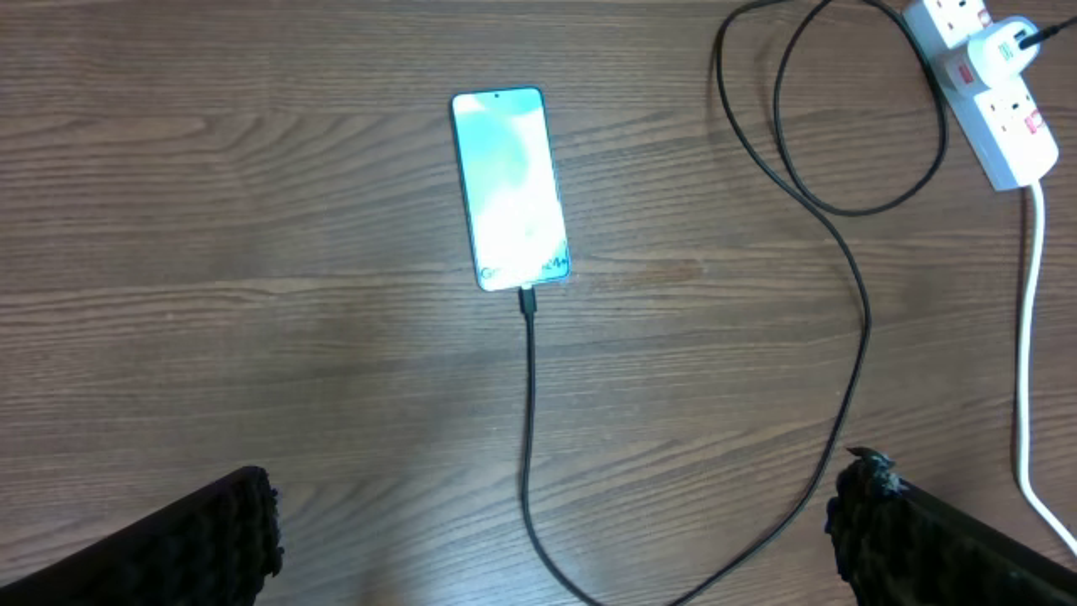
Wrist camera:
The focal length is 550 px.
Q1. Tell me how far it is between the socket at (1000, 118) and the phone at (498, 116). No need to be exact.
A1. About 47 centimetres, straight-line.

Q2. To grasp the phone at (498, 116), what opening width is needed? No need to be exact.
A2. 7 centimetres or so.

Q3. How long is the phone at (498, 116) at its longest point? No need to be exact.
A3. Probably 16 centimetres.

